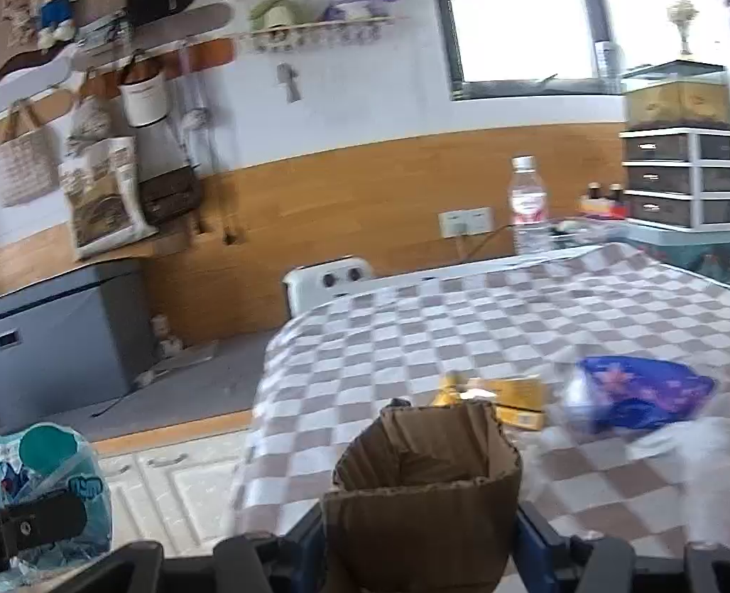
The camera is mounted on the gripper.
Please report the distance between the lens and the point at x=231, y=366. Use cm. 145.8 cm
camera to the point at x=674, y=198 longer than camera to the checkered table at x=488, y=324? yes
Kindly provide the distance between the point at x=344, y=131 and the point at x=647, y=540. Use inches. 62.5 in
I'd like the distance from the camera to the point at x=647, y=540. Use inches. 9.7 in
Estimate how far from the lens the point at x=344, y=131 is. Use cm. 166.5 cm
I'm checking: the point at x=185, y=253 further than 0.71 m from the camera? yes
